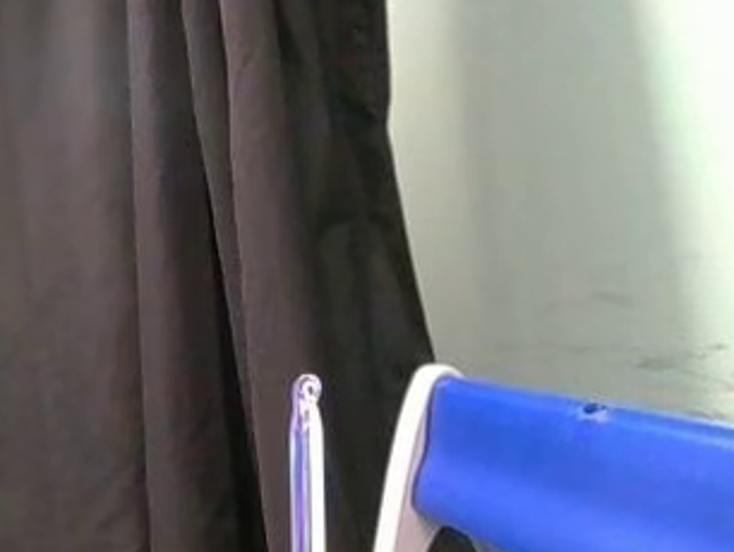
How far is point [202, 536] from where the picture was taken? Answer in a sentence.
I'd say 0.992m.
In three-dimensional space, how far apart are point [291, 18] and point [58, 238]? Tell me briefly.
Roughly 0.391m.
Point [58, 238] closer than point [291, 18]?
Nope.
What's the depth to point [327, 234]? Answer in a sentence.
Its depth is about 0.975m.
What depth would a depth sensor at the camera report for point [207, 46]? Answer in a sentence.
I'd estimate 0.974m.
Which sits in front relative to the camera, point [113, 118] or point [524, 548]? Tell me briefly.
Looks like point [524, 548].
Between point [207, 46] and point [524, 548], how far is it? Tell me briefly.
~0.715m
